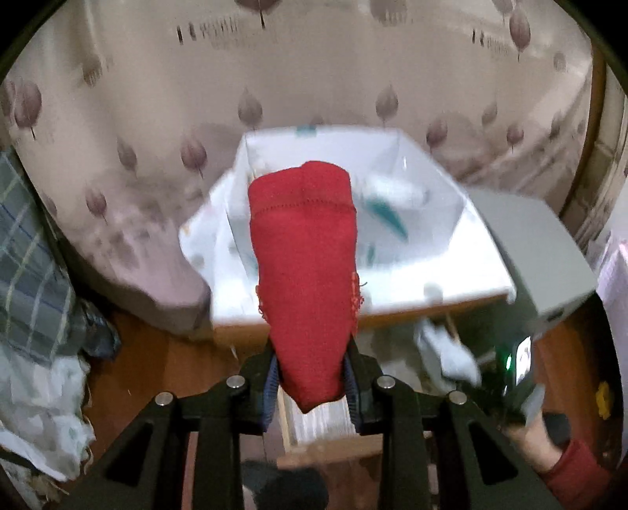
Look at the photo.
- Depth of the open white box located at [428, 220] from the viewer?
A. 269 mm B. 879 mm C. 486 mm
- A
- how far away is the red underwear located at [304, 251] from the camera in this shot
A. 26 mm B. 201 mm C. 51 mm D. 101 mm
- D
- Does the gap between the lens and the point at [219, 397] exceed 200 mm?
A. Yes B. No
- B
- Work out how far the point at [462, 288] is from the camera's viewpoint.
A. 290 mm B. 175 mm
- A
